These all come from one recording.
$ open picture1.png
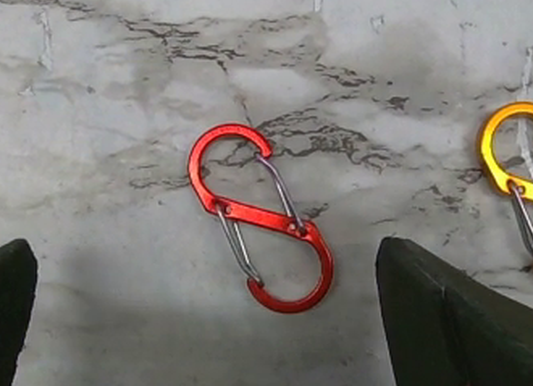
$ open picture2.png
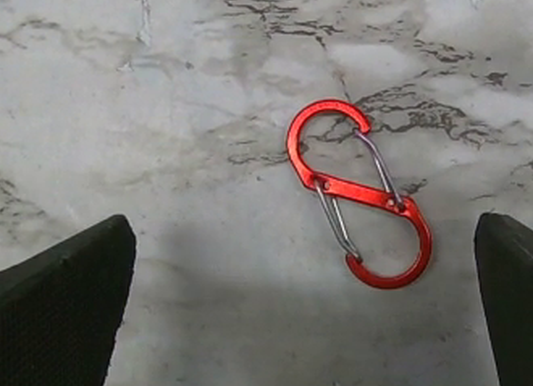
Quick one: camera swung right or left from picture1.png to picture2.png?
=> left
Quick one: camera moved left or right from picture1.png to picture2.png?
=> left
